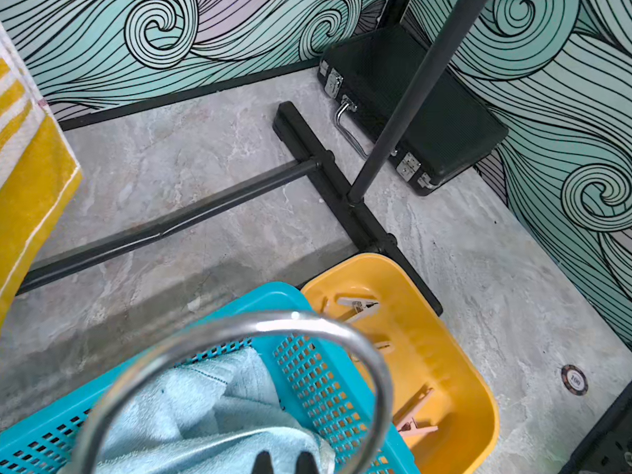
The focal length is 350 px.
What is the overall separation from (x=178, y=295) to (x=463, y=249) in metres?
0.441

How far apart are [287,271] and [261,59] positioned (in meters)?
0.403

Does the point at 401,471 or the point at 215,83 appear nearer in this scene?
the point at 401,471

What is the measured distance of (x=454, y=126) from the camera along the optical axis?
24.99 inches

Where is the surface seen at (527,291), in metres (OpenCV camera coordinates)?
(0.331, 0.083, 0.592)

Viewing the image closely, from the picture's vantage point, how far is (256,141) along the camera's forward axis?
1.901 feet

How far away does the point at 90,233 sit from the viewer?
0.429 metres

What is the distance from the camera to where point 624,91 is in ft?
1.849

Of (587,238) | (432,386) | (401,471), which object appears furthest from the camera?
(587,238)

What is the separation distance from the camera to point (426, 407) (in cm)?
44.4

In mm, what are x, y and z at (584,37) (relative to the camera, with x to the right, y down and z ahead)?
(387, -269, 577)

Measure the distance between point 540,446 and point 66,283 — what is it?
623mm

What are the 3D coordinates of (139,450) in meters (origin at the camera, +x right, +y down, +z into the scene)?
(-0.139, 0.158, 0.258)

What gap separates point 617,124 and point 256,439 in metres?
0.652

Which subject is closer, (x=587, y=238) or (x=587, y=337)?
(x=587, y=337)

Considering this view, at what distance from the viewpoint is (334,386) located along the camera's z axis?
34.7cm

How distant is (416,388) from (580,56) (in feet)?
1.709

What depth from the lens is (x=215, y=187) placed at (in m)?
0.515

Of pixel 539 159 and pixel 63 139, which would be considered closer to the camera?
pixel 63 139

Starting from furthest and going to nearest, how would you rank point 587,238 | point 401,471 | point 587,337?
point 587,238, point 587,337, point 401,471

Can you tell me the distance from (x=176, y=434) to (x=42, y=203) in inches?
9.11

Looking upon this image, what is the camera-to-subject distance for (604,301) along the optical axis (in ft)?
2.203

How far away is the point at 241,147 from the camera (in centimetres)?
56.4
